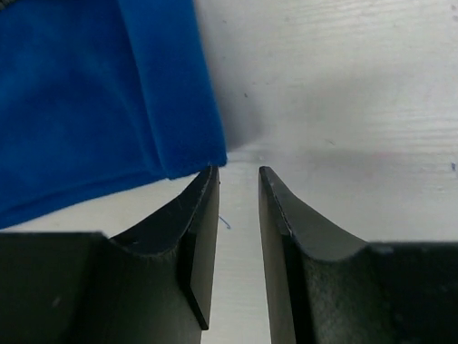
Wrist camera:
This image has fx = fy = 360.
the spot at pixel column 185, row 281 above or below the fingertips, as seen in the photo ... below
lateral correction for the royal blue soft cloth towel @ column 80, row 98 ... left
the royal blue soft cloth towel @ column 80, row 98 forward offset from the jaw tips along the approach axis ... 76 millimetres
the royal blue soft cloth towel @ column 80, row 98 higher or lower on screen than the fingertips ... higher
